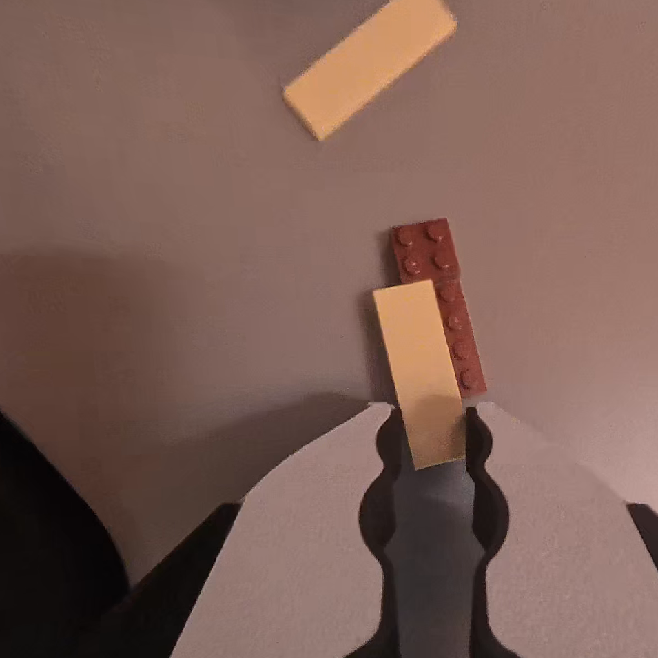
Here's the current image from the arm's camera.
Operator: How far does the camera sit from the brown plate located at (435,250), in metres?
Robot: The camera is 0.156 m from the brown plate located at (435,250).
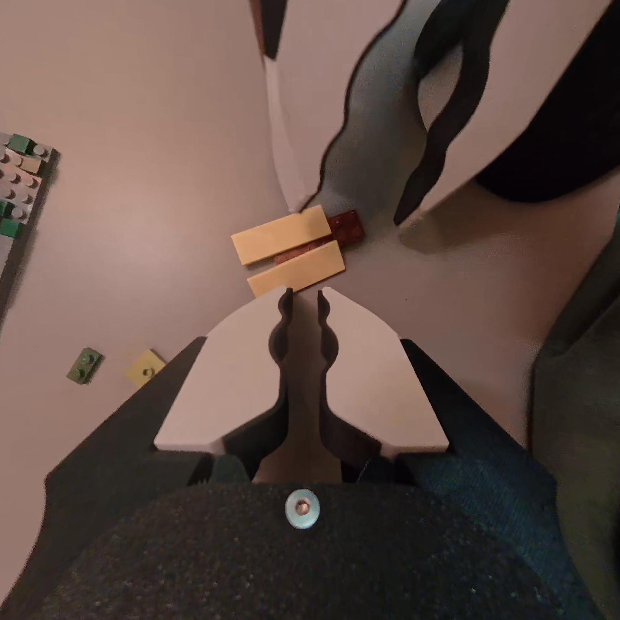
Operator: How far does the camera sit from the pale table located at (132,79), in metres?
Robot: The camera is 0.148 m from the pale table located at (132,79).
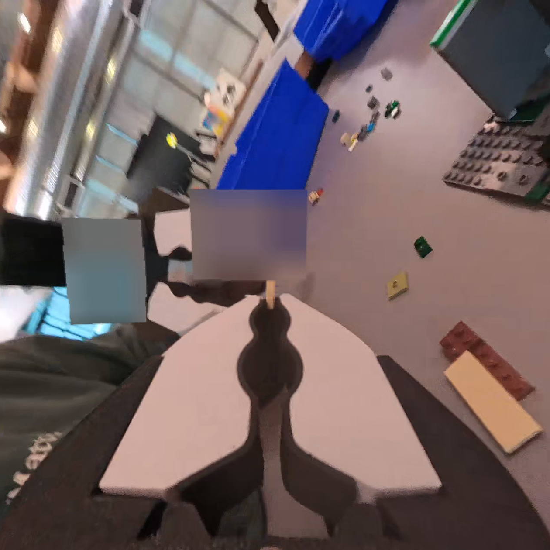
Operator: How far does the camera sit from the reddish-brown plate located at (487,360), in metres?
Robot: The camera is 0.161 m from the reddish-brown plate located at (487,360).
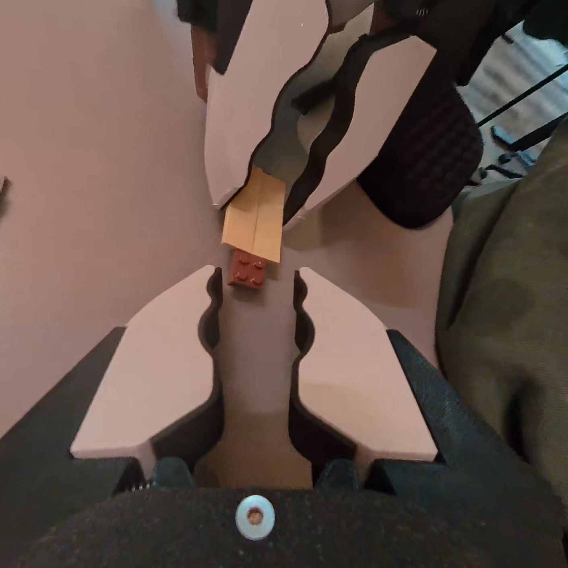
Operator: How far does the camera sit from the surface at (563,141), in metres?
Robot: The camera is 0.252 m from the surface at (563,141).
